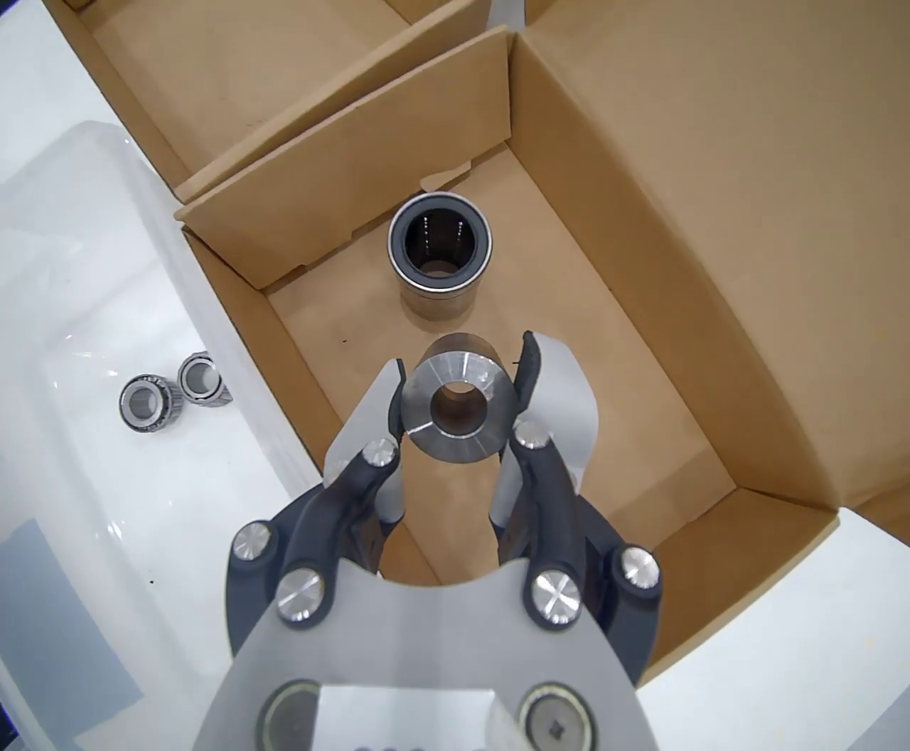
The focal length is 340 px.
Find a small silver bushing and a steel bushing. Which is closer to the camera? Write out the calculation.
Small silver bushing: at (441, 238), depth ≈ 18.5 cm
Steel bushing: at (200, 382), depth ≈ 21.8 cm
Compare the depths: 18.5 < 21.8
Answer: small silver bushing
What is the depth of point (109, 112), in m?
0.242
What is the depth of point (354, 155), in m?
0.185
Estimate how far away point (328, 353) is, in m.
0.226
